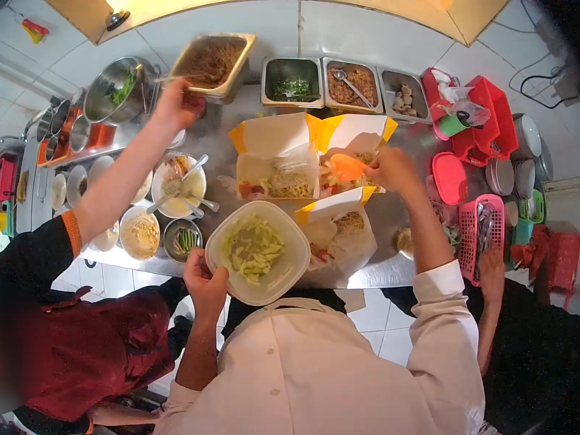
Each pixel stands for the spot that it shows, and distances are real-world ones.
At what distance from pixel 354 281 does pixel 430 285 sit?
0.29 meters

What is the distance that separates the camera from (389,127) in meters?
0.44

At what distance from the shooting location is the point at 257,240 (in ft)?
1.78

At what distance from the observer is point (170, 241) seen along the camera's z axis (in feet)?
1.82

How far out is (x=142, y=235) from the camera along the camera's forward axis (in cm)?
56.6

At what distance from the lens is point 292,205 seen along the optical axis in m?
0.62

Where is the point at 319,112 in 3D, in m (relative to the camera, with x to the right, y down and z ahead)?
(0.087, -0.292, 0.575)

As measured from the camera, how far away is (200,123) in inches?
23.67

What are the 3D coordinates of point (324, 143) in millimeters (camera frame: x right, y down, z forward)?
(81, -169, 490)

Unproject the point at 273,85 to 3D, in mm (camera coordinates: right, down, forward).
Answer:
(-41, -390, 576)

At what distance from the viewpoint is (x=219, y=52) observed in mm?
394

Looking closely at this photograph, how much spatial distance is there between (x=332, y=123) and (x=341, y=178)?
152 mm

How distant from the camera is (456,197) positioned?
57.1 centimetres

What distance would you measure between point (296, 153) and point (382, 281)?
1.415 ft

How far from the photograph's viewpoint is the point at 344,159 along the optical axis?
1.698ft
